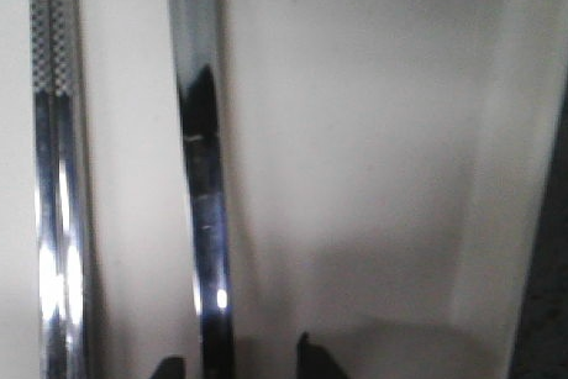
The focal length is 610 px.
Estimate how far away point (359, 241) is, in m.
0.120
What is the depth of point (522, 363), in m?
0.123
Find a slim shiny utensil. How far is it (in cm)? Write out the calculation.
Location: (59, 153)
Edge pixels: (36, 216), (86, 214)
Size in pixels = sqrt((86 - 36)^2 + (216 - 214)^2) = 50 px
Actual size ≈ 1.0 cm
Distance from the camera = focal length * actual size / size in pixels = 610 * 1.0 / 50 = 12.2 cm
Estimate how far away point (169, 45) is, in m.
0.117
